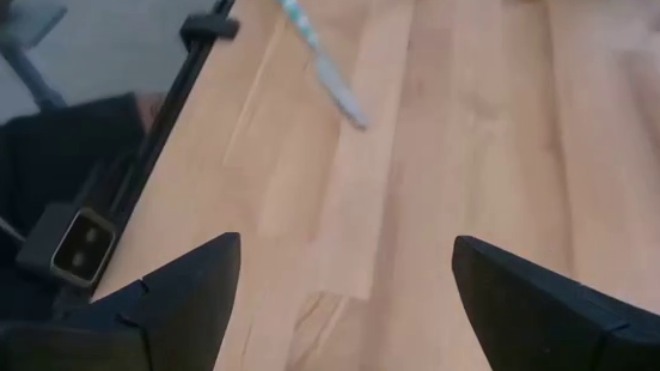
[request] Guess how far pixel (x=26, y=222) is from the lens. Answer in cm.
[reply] 30.8
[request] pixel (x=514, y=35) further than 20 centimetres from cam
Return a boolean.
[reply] true
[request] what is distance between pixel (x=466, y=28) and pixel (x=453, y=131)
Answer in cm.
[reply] 13.3
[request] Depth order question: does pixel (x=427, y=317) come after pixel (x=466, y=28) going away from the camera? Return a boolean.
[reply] false
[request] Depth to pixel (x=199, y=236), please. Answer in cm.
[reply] 29.2
